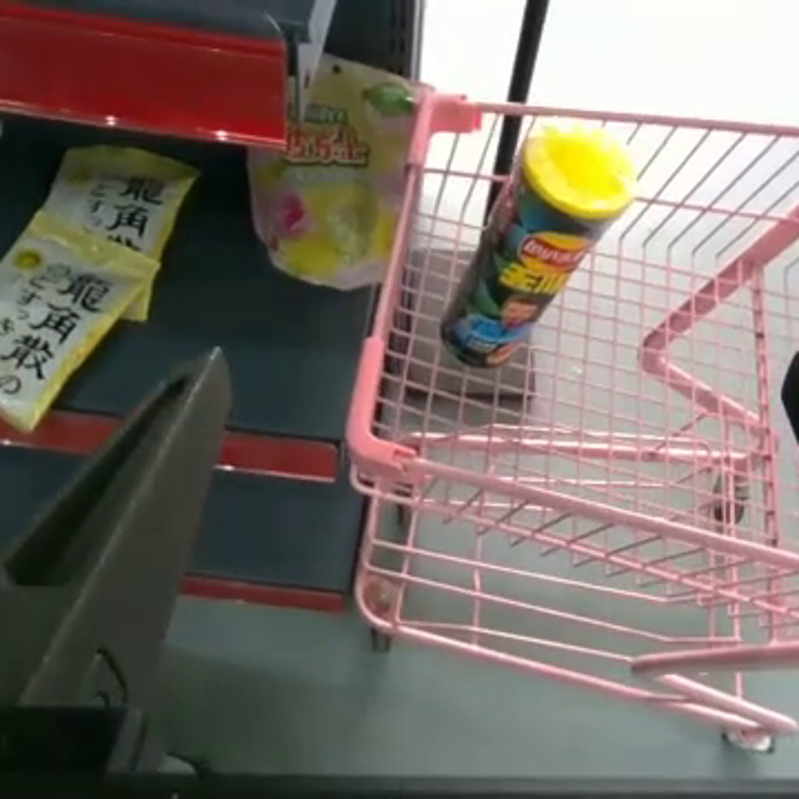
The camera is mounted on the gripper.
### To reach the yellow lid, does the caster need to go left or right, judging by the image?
left

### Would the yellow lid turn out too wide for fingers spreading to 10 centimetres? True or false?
false

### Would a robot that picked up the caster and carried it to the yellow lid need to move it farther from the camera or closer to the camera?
closer

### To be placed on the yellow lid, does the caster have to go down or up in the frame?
up

